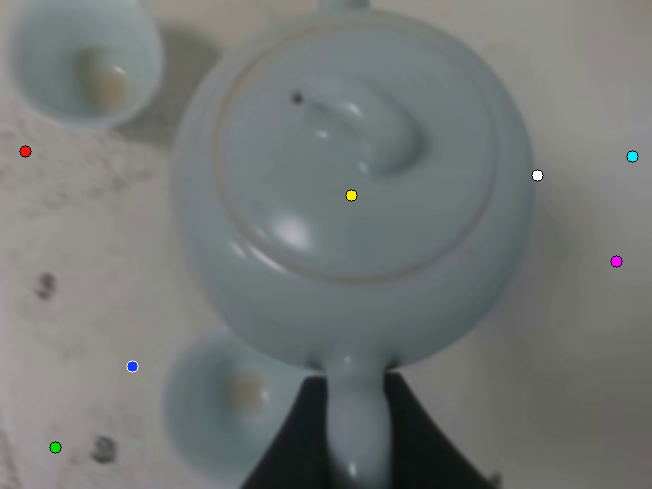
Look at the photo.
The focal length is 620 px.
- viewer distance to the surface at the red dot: 270 mm
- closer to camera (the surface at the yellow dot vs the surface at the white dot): the surface at the yellow dot
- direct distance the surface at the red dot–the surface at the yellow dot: 204 mm
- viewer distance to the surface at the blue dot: 263 mm
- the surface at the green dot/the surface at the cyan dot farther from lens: the surface at the cyan dot
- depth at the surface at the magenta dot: 292 mm
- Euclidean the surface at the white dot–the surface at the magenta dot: 54 mm
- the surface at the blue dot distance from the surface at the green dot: 44 mm
